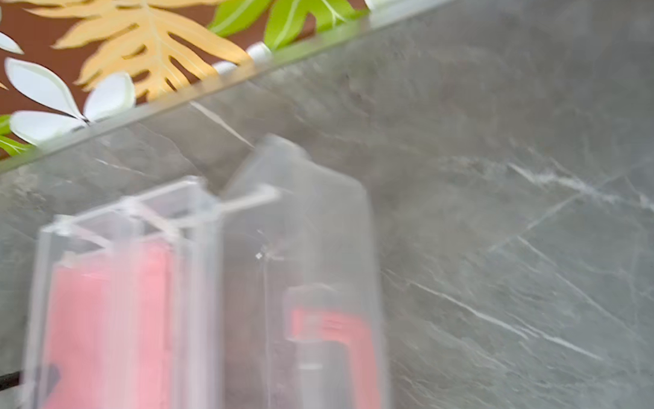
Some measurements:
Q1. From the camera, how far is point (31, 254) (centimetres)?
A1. 47.1 cm.

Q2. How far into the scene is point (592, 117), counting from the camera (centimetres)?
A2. 33.1 cm.

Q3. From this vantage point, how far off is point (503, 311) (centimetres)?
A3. 30.0 cm.

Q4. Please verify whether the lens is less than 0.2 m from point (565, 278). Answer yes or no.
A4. No.

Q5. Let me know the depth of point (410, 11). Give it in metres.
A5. 0.420 m.

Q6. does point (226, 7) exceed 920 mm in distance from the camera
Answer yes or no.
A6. No.

